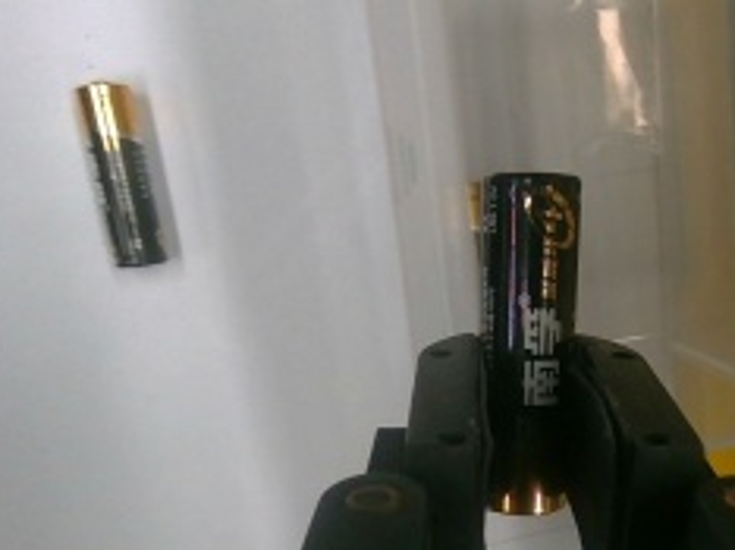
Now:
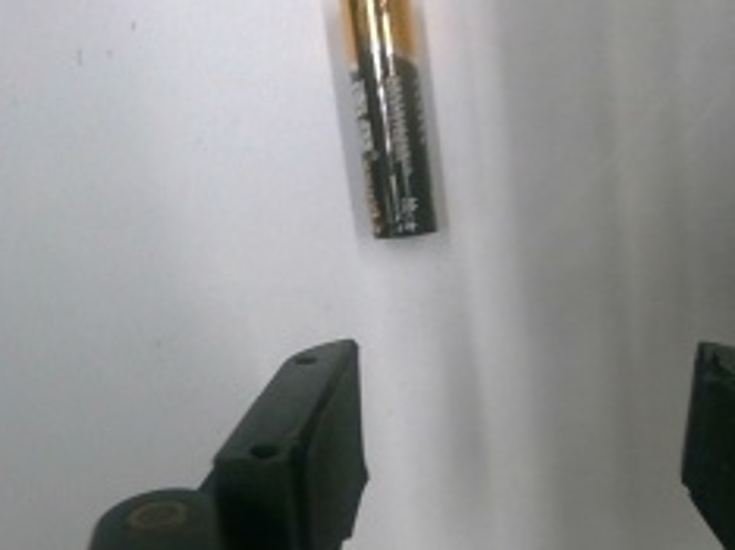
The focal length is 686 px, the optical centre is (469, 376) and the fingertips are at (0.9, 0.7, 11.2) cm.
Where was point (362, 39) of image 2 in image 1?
[93, 124]
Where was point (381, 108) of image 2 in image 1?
[110, 173]
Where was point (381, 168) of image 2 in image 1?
[115, 216]
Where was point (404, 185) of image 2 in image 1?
[132, 229]
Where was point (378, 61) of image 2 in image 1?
[105, 140]
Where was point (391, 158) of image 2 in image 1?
[121, 210]
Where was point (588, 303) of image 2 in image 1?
[298, 313]
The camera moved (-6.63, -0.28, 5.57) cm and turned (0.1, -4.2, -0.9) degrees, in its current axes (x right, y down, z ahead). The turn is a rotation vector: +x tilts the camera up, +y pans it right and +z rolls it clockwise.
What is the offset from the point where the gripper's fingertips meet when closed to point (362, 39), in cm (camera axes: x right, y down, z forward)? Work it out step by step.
In image 1: (93, 124)
Lens distortion: small
With the camera's turn undone = (93, 124) rotated by (-0.1, 4.2, 0.9) degrees = (160, 129)
Parallax in x = 160 − 362 = -202 px
Pixels from centre = 160 − 469 = -309 px
Depth = (focal length × move right − pixels from centre × move ahead) ÷ parallax = (686 × (-6.63) − (-309) × 5.57) ÷ (-202) = (-4548.18 − (-1721.13)) ÷ (-202) = -2827.05 ÷ (-202) = 14.0 cm
Right of the camera = (x − centre x) × depth ÷ focal length = (362 − 469) × 14.0 ÷ 686 = -2.2 cm
Down from the camera = (y − centre y) × depth ÷ focal length = (39 − 376) × 14.0 ÷ 686 = -6.9 cm
Offset = (right, down, depth) − fingertips = (-2.2, -6.9, 14.0) − (0.9, 0.7, 11.2) = (-3.1, -7.6, 2.8) cm
Between the fingers? no
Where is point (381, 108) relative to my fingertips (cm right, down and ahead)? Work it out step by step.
In image 1: (110, 173)
Lens distortion: small
With the camera's turn undone = (110, 173) rotated by (-0.1, 4.2, 0.9) degrees = (175, 176)
Parallax in x = 175 − 381 = -206 px
Pixels from centre = 175 − 469 = -294 px
Depth = (focal length × move right − pixels from centre × move ahead) ÷ parallax = (686 × (-6.63) − (-294) × 5.57) ÷ (-206) = (-4548.18 − (-1637.58)) ÷ (-206) = -2910.6 ÷ (-206) = 14.1 cm
Right of the camera = (x − centre x) × depth ÷ focal length = (381 − 469) × 14.1 ÷ 686 = -1.8 cm
Down from the camera = (y − centre y) × depth ÷ focal length = (108 − 376) × 14.1 ÷ 686 = -5.5 cm
Offset = (right, down, depth) − fingertips = (-1.8, -5.5, 14.1) − (0.9, 0.7, 11.2) = (-2.7, -6.2, 2.9) cm
Between the fingers? no
